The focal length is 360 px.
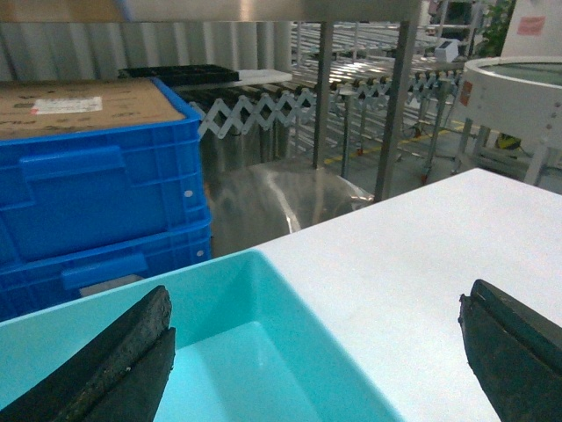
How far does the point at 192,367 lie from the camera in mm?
374

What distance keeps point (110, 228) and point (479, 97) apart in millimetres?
1768

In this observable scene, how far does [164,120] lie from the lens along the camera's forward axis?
49.9 centimetres

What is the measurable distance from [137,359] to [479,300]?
0.292ft

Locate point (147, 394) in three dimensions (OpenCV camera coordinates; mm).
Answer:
(-34, 42, 87)

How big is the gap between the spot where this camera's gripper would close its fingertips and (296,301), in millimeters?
230

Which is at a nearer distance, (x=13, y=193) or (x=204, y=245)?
(x=13, y=193)

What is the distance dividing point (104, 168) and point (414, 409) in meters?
0.430

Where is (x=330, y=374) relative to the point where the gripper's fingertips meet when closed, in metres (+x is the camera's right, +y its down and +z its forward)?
(0.027, 0.104, 0.191)

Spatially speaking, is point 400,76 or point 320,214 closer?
point 400,76

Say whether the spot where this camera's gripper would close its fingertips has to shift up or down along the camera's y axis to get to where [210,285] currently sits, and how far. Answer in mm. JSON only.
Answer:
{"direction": "down", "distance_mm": 46}

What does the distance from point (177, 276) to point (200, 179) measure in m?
0.201

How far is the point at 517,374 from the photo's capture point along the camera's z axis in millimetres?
83

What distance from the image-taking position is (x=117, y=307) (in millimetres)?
339

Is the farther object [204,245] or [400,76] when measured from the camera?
[400,76]

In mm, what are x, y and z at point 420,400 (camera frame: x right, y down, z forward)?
(129, 174, 341)

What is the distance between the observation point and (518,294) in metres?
0.481

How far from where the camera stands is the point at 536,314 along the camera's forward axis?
0.271 feet

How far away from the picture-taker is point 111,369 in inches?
2.80

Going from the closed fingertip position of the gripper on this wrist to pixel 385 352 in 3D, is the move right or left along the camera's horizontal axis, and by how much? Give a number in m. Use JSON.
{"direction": "right", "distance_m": 0.102}

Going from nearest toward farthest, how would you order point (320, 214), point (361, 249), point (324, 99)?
point (361, 249)
point (320, 214)
point (324, 99)

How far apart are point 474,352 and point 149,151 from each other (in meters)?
0.448

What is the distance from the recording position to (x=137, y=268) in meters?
0.504

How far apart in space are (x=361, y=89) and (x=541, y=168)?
88.1 centimetres

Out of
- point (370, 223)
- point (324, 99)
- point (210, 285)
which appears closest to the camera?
point (210, 285)

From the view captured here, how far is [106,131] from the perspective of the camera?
42.6cm

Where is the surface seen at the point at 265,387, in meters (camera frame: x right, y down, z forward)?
(-0.021, 0.166, 0.354)
